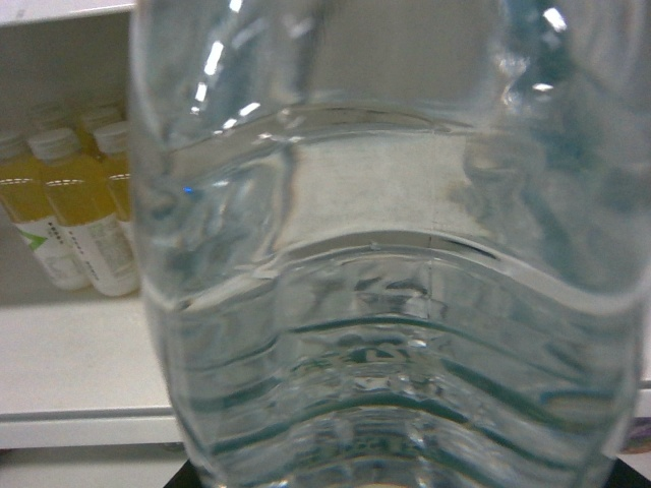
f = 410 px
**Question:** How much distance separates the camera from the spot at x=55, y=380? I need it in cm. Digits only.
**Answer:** 37.2

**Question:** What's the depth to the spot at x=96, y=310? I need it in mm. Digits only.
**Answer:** 445

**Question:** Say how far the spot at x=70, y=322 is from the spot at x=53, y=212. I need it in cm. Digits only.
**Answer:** 12.1

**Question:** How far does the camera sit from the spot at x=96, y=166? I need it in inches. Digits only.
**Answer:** 14.9

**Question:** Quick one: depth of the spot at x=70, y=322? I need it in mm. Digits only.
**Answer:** 434

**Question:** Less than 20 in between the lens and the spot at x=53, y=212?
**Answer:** Yes

